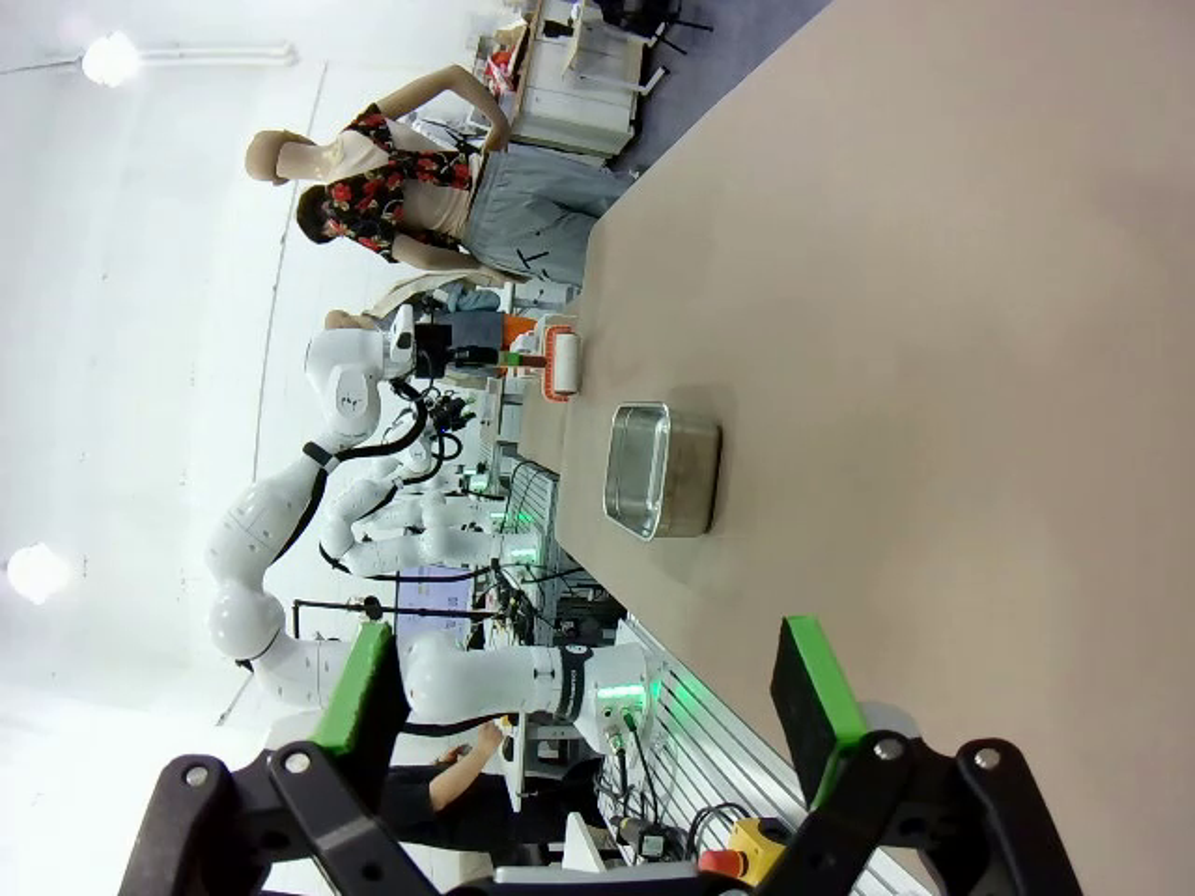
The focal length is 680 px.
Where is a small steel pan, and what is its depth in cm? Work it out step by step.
Pixel: (665, 467)
Edges: (655, 537), (670, 406)
Apparent span = √((670 - 655)² + (537 - 406)²) = 132 px
True span ≈ 11.7 cm
Distance = focal length · true span / apparent span = 680 · 11.7 / 132 = 60.3 cm
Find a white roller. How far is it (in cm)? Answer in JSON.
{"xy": [562, 361], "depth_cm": 116.1}
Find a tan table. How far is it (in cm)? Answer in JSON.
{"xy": [934, 336], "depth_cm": 35.0}
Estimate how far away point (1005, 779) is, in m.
0.08
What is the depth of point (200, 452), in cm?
449.9
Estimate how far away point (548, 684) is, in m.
1.03
